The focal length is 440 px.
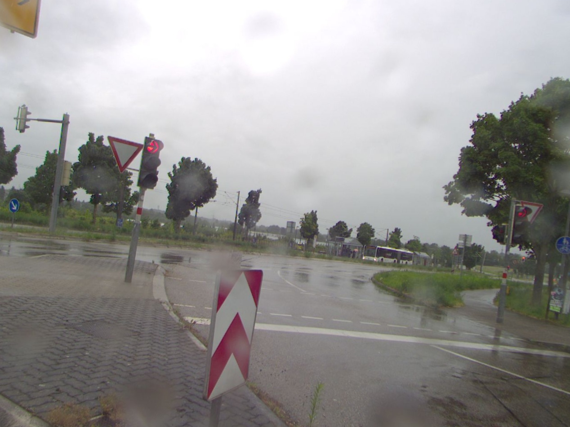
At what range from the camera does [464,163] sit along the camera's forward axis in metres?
20.2

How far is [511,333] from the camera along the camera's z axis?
1197 cm

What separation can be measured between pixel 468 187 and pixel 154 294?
16869 millimetres

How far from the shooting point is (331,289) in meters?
16.3

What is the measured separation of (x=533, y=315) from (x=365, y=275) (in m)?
11.2

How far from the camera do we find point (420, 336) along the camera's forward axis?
364 inches

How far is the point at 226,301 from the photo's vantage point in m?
9.67

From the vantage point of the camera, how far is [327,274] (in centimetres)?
2423

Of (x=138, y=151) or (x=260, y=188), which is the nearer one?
(x=138, y=151)

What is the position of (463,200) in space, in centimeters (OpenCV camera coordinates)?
(832, -58, 2127)

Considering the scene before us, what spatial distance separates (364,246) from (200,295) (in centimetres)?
7067

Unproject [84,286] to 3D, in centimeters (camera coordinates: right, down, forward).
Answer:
(-405, 142, 869)

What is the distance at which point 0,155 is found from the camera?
38.0 metres

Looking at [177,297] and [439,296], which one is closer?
[177,297]

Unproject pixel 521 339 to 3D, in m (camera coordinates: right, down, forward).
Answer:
(5.97, 3.08, 11.48)

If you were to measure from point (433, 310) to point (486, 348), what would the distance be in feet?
21.9

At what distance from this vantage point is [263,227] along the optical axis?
2.83 m

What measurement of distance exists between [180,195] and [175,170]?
2.82 meters

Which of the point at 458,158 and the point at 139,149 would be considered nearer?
the point at 139,149

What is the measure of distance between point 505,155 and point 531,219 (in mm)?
4597

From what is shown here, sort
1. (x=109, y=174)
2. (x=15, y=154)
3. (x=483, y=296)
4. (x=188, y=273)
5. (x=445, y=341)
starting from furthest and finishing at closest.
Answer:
1. (x=109, y=174)
2. (x=15, y=154)
3. (x=483, y=296)
4. (x=188, y=273)
5. (x=445, y=341)

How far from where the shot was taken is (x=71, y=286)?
8401 mm

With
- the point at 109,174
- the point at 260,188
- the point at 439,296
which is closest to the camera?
the point at 439,296
